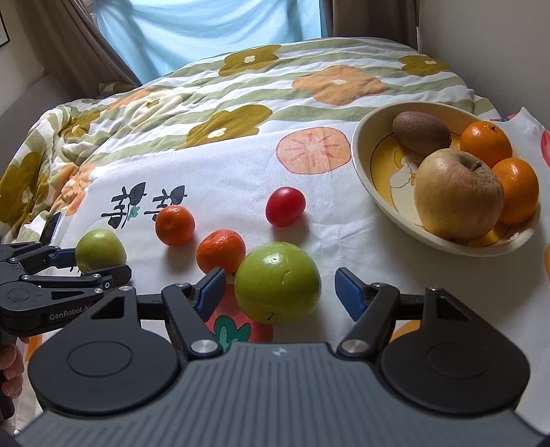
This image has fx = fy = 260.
Q1. Give me the range from the camera to the green fruit at pixel 277,281. A rough figure will do. Reply in plain English.
A1. The camera sees the green fruit at pixel 277,281 at a depth of 12 cm.

Q2. need width of the green fruit at pixel 277,281
A rough figure will do. Reply in plain English.
A2. Edge to edge, the green fruit at pixel 277,281 spans 5 cm.

Q3. Need depth of the small orange at pixel 174,224 from the camera. A rough figure will do. Reply in plain English.
A3. The camera's distance to the small orange at pixel 174,224 comes out to 21 cm.

Q4. What's the length of the vector from the bowl at pixel 378,157 to the green fruit at pixel 277,281? A rough figure will do. Reply in plain English.
A4. The vector from the bowl at pixel 378,157 to the green fruit at pixel 277,281 has a length of 18 cm.

